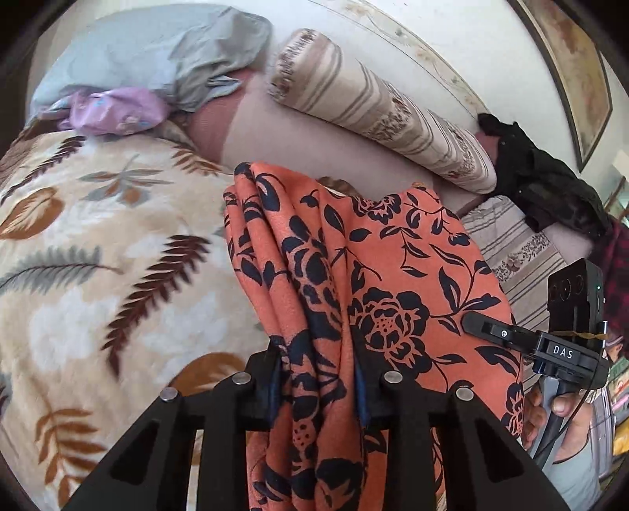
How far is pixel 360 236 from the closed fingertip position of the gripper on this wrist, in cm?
9.2

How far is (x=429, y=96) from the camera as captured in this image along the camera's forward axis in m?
0.618

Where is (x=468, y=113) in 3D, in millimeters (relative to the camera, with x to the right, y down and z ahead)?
(637, -637, 681)

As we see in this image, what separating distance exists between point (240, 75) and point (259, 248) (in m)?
0.546

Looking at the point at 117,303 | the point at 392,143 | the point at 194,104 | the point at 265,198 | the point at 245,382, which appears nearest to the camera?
the point at 245,382

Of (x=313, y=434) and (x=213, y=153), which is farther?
(x=213, y=153)

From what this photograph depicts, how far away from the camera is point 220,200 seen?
1.227ft

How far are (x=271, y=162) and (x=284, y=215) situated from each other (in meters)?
0.436

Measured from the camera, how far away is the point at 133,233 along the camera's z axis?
0.246 m

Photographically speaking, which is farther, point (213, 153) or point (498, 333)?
point (213, 153)

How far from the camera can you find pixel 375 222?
0.666 feet

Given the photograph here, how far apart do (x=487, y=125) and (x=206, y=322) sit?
114.4cm

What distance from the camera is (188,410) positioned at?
63mm

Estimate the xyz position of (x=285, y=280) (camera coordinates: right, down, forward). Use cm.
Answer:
(-1.2, 0.5, 10.3)

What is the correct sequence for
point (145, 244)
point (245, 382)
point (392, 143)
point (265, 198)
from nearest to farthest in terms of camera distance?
point (245, 382) < point (265, 198) < point (145, 244) < point (392, 143)

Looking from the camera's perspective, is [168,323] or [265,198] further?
[168,323]

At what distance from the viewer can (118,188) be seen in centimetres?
27.1

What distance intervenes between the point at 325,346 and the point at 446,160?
2.025ft

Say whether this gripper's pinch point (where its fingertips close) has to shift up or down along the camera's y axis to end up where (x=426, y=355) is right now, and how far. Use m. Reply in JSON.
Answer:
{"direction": "down", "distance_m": 0.026}

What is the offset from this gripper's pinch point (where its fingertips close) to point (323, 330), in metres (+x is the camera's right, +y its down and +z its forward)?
(0.004, -0.010, -0.036)

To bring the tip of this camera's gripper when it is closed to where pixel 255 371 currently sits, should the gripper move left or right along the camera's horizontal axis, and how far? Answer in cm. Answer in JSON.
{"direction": "left", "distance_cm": 2.2}

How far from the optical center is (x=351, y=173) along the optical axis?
0.544 m

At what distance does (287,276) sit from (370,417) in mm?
66

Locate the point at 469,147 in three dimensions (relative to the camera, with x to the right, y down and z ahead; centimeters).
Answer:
(46.5, -36.3, 54.0)

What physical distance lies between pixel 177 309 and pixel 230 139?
377 mm

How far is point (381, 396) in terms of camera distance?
2.89 inches

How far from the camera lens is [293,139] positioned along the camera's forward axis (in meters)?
0.470
